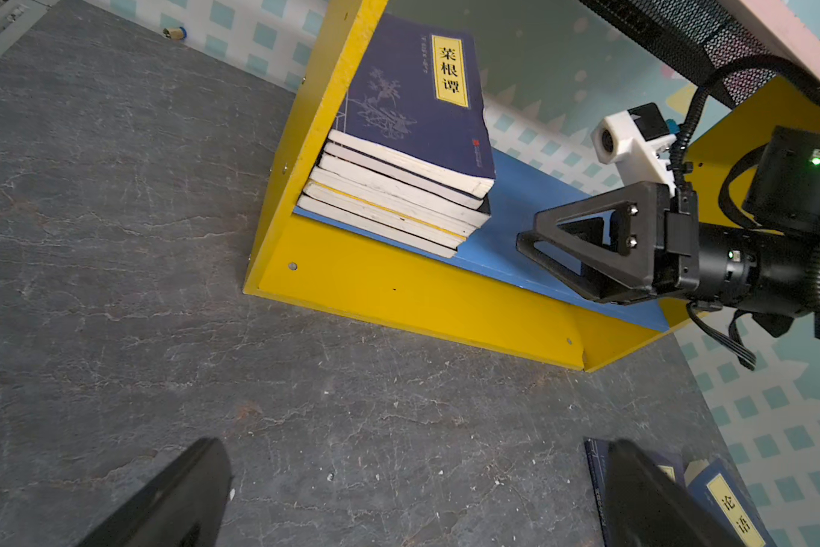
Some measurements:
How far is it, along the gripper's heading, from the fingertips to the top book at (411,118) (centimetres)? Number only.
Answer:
25.5
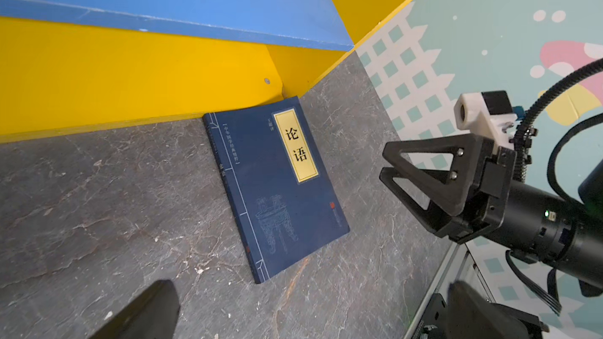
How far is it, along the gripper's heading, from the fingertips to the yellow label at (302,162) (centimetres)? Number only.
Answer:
26.3
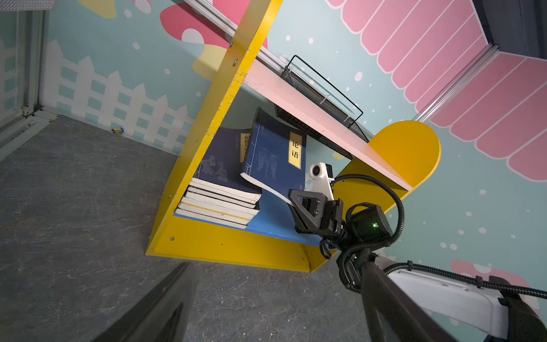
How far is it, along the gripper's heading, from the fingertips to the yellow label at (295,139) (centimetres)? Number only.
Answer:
34.8
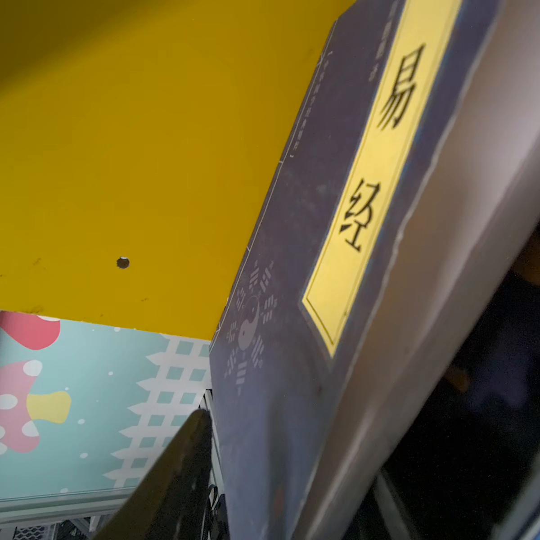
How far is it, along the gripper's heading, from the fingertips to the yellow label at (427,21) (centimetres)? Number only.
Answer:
3.0
